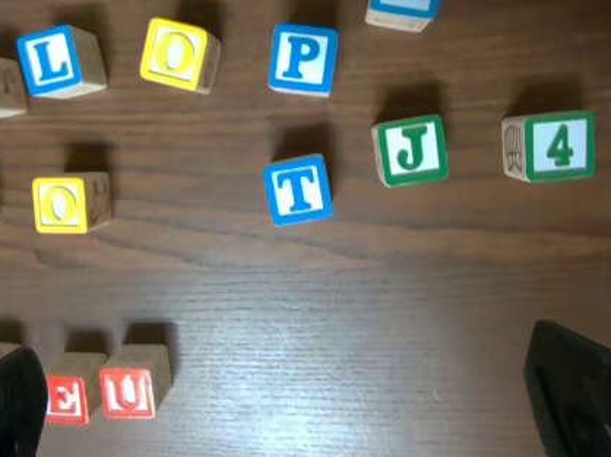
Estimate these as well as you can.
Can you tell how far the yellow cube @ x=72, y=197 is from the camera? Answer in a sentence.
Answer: The range from the camera to the yellow cube @ x=72, y=197 is 0.250 m.
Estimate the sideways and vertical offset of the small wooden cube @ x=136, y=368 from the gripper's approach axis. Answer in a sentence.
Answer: The sideways and vertical offset from the gripper's axis to the small wooden cube @ x=136, y=368 is 0.075 m to the left and 0.122 m down.
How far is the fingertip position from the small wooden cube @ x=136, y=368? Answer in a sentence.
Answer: From the fingertips, the distance to the small wooden cube @ x=136, y=368 comes to 0.192 m.
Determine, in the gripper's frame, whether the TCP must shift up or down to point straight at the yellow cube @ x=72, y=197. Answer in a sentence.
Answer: To aim directly at the yellow cube @ x=72, y=197, the end effector must shift, in its own frame, down.
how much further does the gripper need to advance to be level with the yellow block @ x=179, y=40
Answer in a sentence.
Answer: The axial distance from the jaws to the yellow block @ x=179, y=40 is 0.170 m.
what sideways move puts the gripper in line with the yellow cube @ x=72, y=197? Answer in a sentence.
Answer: I need to move sideways to line up with the yellow cube @ x=72, y=197, and the move is 0.105 m to the left.
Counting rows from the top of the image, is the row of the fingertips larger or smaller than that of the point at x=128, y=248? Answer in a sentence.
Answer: The row number is larger for the fingertips.
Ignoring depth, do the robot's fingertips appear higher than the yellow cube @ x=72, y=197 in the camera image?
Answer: No.
